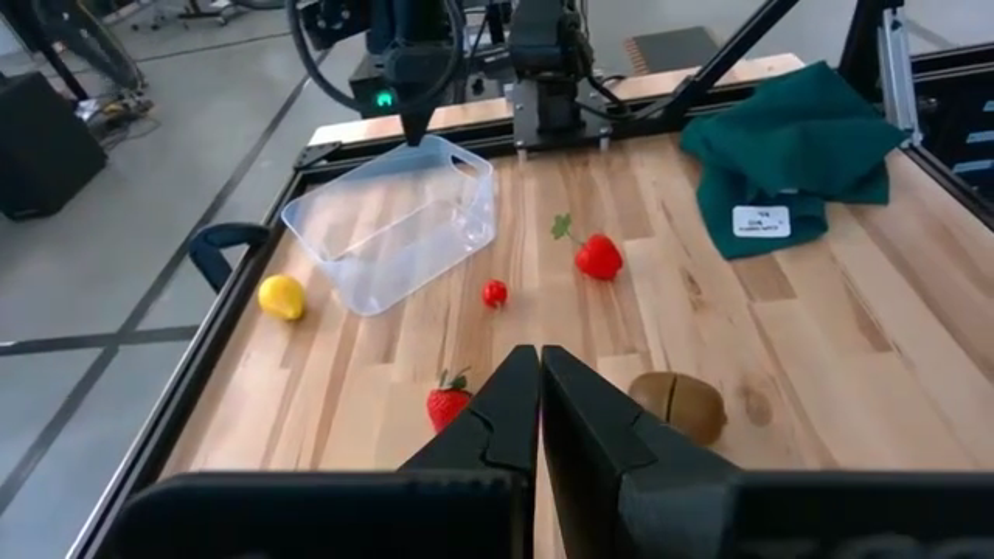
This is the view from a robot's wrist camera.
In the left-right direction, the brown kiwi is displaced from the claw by 11cm to the right.
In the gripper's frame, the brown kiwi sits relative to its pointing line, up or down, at 13cm down.
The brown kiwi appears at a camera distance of 34cm.
